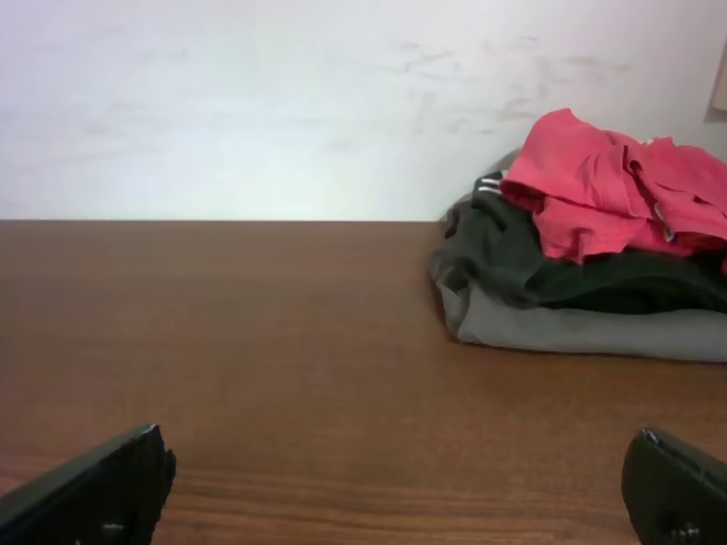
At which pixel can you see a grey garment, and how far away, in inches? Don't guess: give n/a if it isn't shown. (597,327), 14.6 in
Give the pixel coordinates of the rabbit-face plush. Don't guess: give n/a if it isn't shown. n/a
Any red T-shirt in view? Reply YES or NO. YES
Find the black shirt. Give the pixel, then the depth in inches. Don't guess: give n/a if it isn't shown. (553,265), 15.0 in
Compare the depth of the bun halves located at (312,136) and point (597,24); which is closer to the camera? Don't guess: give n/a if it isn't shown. n/a
